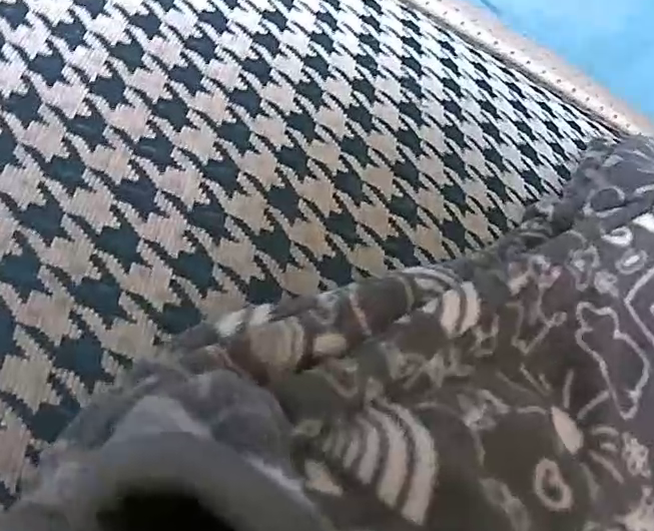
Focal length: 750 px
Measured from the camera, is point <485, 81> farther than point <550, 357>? yes
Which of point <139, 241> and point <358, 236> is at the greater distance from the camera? Looking at point <139, 241> and point <358, 236>, the one further back is point <358, 236>.
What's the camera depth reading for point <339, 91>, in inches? Point <339, 91> is at a depth of 12.8 in.
